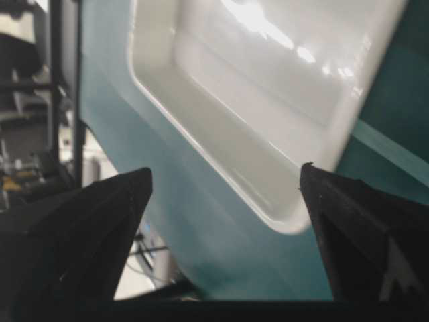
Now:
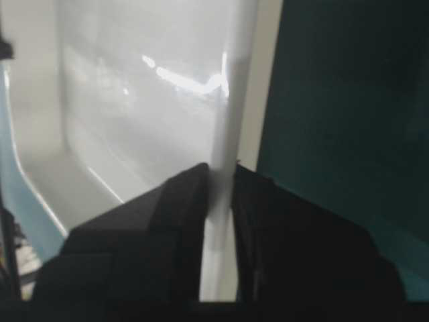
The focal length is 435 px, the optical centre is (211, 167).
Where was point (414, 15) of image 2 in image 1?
out of view
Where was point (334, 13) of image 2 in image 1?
out of view
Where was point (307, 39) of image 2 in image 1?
out of view
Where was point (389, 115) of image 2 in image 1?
out of view
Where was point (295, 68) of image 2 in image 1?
out of view
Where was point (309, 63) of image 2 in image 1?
out of view
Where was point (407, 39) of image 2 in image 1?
out of view
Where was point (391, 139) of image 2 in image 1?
out of view
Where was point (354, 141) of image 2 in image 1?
out of view
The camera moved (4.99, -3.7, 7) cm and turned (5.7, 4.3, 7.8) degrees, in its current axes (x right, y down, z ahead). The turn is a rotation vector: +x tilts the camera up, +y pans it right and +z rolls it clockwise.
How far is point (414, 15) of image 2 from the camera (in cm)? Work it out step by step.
Same point in image 1: out of view, so can't triangulate
Depth by eye ≈ 12.6 cm
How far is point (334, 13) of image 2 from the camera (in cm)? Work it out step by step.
Same point in image 1: out of view, so can't triangulate
Depth by eye ≈ 14.7 cm
